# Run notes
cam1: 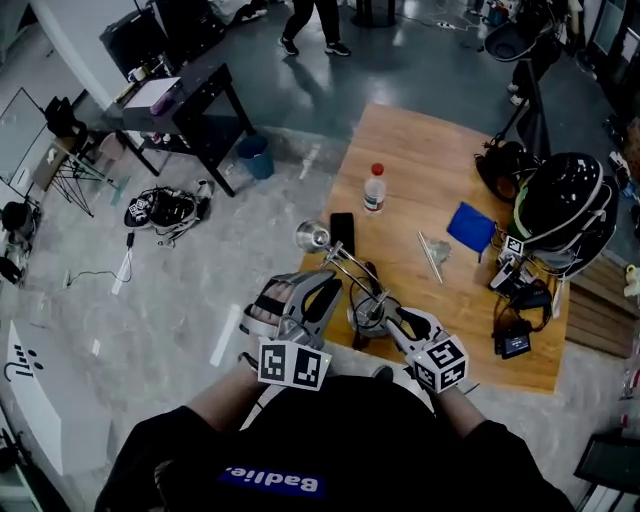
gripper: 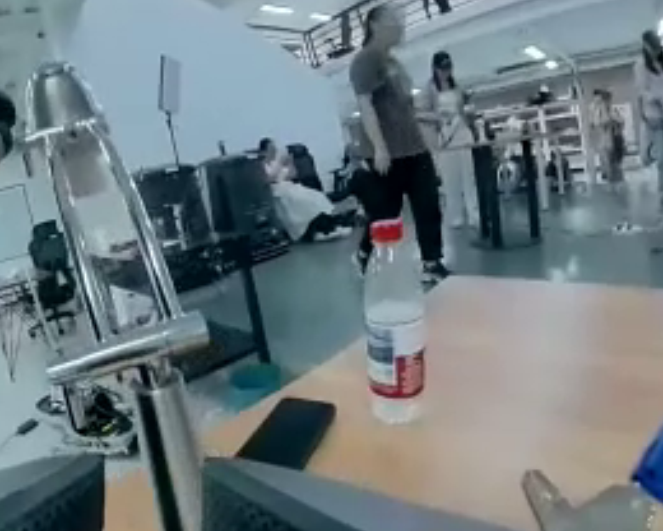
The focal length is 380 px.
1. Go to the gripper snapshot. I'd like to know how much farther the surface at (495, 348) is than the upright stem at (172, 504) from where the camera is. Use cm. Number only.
50
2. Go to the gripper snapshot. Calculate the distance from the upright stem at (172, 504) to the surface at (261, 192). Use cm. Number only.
373
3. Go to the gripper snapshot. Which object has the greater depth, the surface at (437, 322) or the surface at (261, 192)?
surface at (261, 192)
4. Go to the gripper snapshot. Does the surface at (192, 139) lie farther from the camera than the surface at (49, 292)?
yes
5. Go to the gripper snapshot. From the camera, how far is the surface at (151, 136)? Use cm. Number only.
290
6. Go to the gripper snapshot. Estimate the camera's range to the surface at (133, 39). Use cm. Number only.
276
